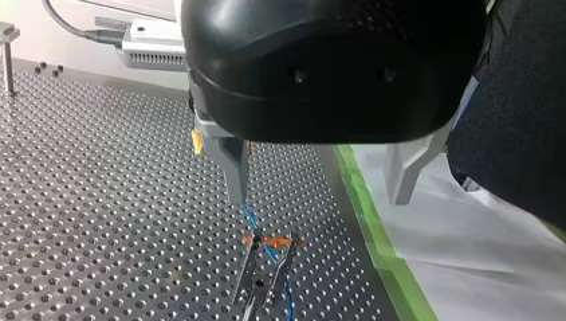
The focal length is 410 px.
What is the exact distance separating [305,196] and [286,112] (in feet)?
1.759

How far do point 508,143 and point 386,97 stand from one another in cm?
84.4

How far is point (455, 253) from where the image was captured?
0.597m

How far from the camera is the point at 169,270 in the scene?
425 mm

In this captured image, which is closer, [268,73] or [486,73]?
[268,73]

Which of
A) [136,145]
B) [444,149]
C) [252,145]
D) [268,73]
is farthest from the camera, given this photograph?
[444,149]

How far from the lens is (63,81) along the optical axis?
75.2cm

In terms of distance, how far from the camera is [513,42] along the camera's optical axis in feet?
2.675

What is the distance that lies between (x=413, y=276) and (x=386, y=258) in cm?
3.9

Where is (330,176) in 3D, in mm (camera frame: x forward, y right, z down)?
(695, 82, 28)

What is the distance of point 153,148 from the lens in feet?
2.062

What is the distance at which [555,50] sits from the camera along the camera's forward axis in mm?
734

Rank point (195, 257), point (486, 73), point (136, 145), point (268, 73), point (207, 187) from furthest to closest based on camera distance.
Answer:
point (486, 73) → point (136, 145) → point (207, 187) → point (195, 257) → point (268, 73)

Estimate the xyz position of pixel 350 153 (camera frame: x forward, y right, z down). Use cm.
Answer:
(80.0, 13.3, -1.3)

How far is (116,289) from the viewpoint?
1.277 ft

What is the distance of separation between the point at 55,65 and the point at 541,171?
3.137 feet

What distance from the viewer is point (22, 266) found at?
385 millimetres

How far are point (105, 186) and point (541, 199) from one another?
767 mm

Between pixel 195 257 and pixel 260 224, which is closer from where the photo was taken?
pixel 195 257

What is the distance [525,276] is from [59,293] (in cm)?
60.5

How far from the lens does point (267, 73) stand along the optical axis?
0.079 m

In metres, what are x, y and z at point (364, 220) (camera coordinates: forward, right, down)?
(0.601, 0.121, 0.090)

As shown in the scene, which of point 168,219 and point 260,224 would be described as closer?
point 168,219
